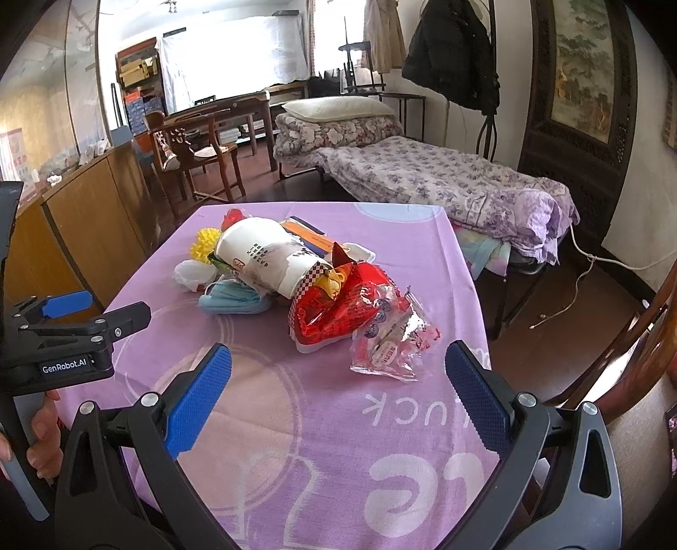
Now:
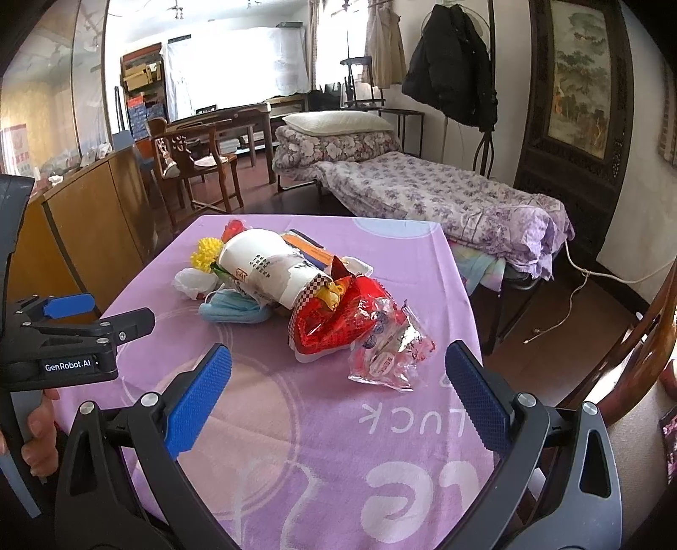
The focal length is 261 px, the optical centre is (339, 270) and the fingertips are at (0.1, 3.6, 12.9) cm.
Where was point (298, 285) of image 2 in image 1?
[297, 273]
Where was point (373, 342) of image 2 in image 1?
[376, 331]
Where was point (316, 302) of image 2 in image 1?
[315, 291]
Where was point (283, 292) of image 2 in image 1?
[281, 281]
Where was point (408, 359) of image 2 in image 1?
[412, 348]
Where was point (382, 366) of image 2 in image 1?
[385, 356]
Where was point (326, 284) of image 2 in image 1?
[325, 272]
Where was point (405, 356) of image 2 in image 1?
[408, 344]
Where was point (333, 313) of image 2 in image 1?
[333, 302]
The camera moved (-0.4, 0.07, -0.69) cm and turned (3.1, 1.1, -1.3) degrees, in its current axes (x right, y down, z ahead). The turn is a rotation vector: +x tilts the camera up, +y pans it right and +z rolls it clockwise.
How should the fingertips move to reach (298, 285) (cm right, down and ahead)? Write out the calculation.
Same point in image 1: (297, 273)
Lens distortion: small
With the camera's turn undone = (297, 273) rotated by (-3.1, -1.1, 1.3) degrees = (292, 286)
Disparity in x = 292 - 298 = -6 px, too small to triangulate
Depth by eye ≈ 19.4 cm
Right of the camera = (x - centre x) * depth / focal length = (298 - 339) * 19.4 / 261 = -3.0 cm
Down from the camera = (y - centre y) * depth / focal length = (285 - 270) * 19.4 / 261 = 1.1 cm
Offset = (right, down, depth) - fingertips = (-3.0, 1.1, 19.4) - (0.1, 3.6, 12.9) = (-3.1, -2.5, 6.5) cm
Between the fingers? no
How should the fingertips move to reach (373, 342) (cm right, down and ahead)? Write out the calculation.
Same point in image 1: (376, 331)
Lens distortion: small
With the camera's turn undone = (376, 331) rotated by (-3.1, -1.1, 1.3) degrees = (370, 347)
Disparity in y = 347 - 342 = 5 px, too small to triangulate
Depth by eye ≈ 17.7 cm
Right of the camera ≈ 2.4 cm
Down from the camera ≈ 5.0 cm
Offset = (right, down, depth) - fingertips = (2.4, 5.0, 17.7) - (0.1, 3.6, 12.9) = (2.3, 1.4, 4.8) cm
Between the fingers? no
